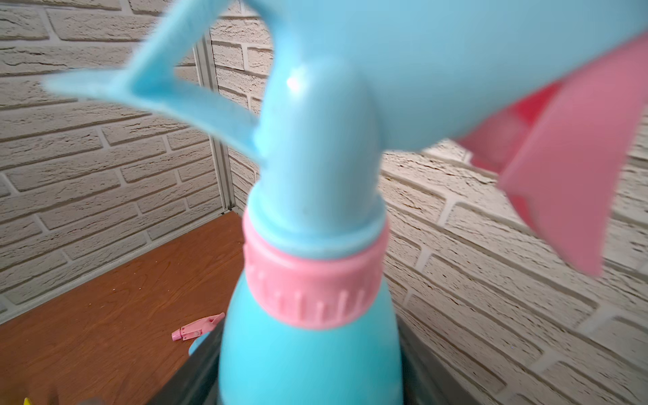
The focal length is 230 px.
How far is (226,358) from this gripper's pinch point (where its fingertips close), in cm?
4.1

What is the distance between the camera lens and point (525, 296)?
0.964 ft

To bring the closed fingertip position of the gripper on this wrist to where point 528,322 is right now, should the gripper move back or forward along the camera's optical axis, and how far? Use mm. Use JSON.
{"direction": "forward", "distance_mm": 206}

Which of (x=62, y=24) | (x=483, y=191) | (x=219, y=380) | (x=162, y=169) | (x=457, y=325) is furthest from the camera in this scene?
(x=162, y=169)

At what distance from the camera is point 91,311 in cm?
46.8

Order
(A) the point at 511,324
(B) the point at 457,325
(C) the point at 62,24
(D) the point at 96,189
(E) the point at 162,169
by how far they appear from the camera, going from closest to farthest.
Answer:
1. (A) the point at 511,324
2. (B) the point at 457,325
3. (C) the point at 62,24
4. (D) the point at 96,189
5. (E) the point at 162,169

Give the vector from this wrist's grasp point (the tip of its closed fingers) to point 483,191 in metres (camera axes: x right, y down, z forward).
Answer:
(0.215, -0.060, 0.190)

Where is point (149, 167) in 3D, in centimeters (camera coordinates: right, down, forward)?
(-42.3, -7.6, 59.1)

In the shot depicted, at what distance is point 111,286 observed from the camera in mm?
517

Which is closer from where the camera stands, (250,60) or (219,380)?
(219,380)

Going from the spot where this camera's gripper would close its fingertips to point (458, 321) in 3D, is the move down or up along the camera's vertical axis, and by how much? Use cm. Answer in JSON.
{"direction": "down", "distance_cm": 13.6}

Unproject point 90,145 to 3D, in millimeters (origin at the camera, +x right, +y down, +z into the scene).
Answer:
(-480, -108, 490)

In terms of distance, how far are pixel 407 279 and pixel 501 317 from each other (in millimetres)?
133

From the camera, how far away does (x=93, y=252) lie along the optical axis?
571 millimetres

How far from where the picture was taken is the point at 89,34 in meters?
0.44

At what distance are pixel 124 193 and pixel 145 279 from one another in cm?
20.8

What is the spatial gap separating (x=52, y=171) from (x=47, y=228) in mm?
122

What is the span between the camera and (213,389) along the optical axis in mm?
67

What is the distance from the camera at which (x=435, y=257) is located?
1.181 feet

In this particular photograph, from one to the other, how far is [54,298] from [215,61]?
0.62m

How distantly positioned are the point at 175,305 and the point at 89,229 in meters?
0.29

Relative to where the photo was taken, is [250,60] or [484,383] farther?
[250,60]

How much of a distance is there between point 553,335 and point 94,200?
86.8cm

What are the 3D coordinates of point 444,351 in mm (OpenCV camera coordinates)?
(237, 255, 407)

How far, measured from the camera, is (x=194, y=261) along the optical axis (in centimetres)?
58.5

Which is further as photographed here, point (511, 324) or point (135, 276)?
point (135, 276)

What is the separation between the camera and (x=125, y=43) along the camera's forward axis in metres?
0.48
